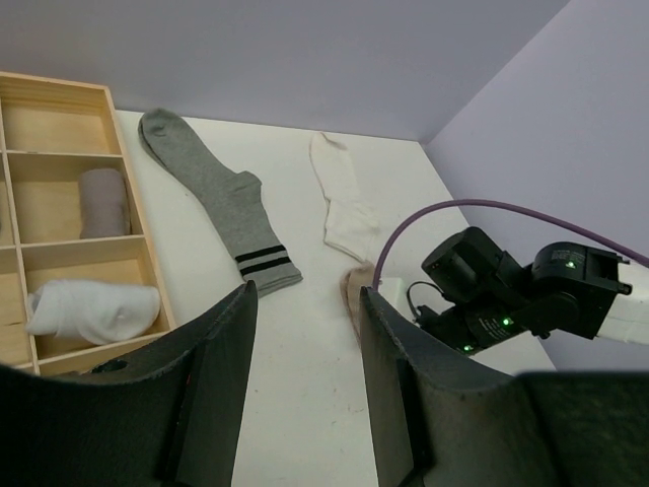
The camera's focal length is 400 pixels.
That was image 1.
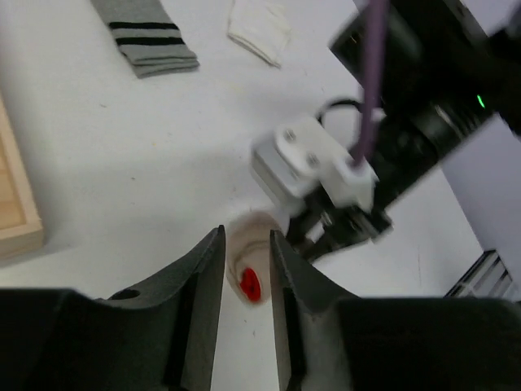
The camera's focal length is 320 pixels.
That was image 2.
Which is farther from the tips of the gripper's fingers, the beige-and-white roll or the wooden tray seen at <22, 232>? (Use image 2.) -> The beige-and-white roll.
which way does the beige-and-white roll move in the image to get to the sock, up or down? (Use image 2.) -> Up.
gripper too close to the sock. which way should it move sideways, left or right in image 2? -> Right.
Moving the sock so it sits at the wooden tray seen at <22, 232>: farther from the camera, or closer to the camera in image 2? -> Closer.
